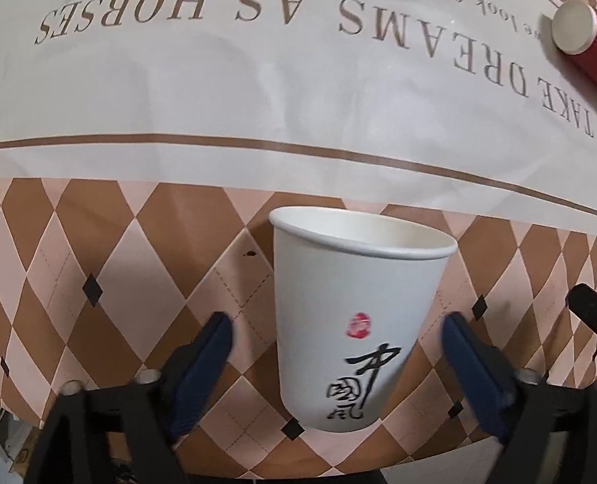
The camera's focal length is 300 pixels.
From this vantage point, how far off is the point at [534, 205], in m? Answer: 0.161 m
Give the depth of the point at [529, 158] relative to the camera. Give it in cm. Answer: 15.6 cm
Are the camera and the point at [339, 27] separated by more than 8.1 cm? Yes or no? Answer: yes
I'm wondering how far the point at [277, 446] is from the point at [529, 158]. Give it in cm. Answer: 25.9 cm
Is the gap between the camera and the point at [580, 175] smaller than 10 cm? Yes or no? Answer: no
